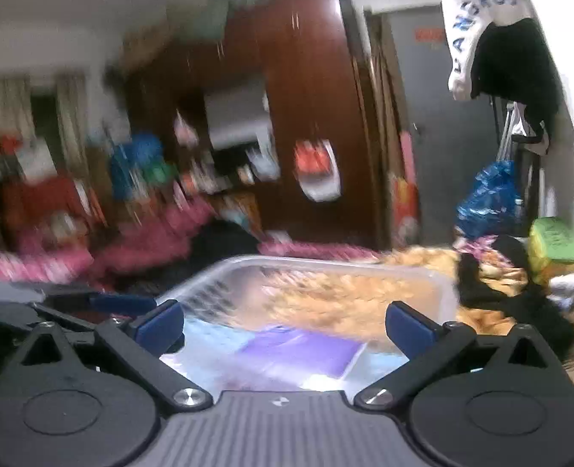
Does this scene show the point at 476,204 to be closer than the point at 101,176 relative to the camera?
Yes

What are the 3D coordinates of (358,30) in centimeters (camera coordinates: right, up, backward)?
(63.8, 180.7, -237.5)

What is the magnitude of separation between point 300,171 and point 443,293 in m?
2.347

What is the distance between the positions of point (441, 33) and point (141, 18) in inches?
138.55

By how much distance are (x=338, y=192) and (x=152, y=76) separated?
242.0 cm

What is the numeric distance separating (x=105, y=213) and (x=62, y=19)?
259.2cm

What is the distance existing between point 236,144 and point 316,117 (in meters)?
1.032

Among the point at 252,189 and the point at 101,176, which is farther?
the point at 101,176

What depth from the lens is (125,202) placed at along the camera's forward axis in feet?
10.221

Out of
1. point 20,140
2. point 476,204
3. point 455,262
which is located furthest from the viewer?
point 20,140

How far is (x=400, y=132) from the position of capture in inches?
97.97

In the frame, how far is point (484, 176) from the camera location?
55.89 inches

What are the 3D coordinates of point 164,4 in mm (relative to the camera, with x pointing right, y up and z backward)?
(-1492, 2775, -2937)

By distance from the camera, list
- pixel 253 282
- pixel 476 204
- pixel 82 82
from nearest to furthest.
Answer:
1. pixel 253 282
2. pixel 476 204
3. pixel 82 82

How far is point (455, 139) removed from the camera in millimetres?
2236

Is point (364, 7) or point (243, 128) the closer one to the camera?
point (364, 7)

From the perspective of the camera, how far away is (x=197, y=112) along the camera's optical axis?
3.313m

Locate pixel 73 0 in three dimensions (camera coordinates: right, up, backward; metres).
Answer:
(-2.417, 2.616, -2.238)

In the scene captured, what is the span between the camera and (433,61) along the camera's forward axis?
209.0 cm

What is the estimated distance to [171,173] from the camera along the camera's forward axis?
3.143m

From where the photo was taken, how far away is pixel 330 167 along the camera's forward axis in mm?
2416

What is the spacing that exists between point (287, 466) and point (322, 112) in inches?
100.06

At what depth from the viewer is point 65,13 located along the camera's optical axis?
2.406 m
